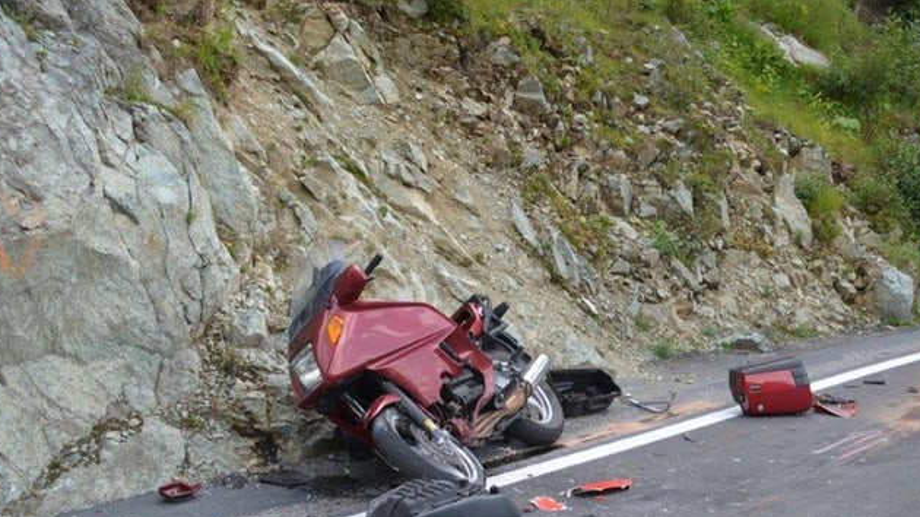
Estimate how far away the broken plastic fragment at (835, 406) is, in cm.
896.9
